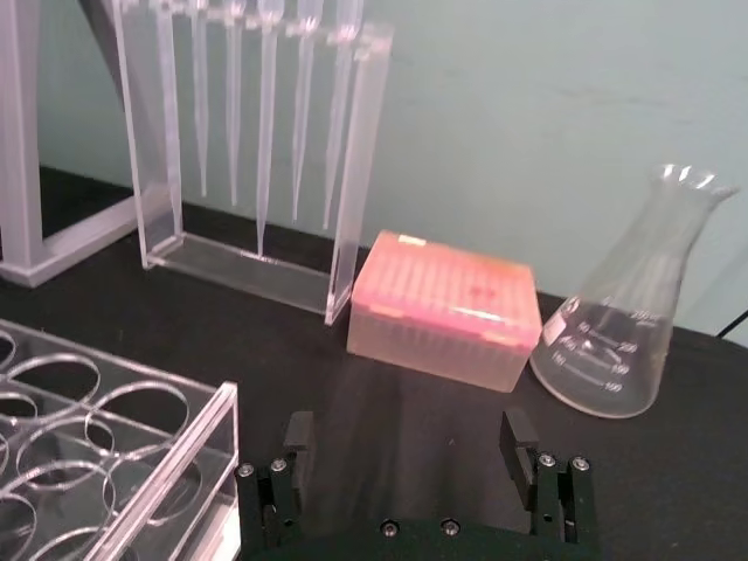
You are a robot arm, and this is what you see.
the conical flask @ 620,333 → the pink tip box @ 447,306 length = 102 mm
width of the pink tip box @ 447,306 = 118 mm
